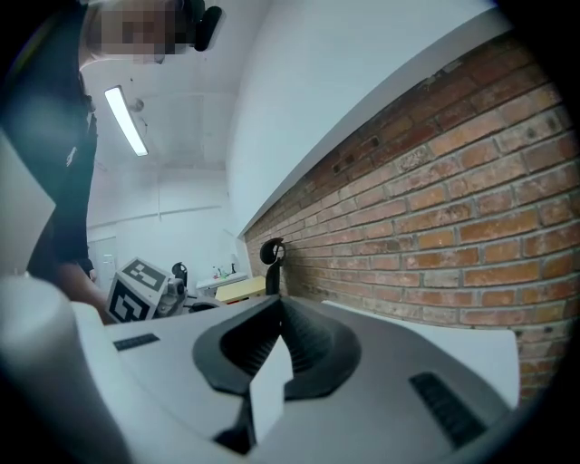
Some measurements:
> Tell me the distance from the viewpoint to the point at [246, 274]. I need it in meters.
I'd estimate 2.11 meters.
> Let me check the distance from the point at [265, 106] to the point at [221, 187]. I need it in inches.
approx 83 inches
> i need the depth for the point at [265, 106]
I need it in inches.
Depth: 27 inches.
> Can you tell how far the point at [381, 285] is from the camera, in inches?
It's roughly 17 inches from the lens.
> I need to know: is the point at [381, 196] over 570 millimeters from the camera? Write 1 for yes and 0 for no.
0
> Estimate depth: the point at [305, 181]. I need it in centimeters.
71 centimeters.
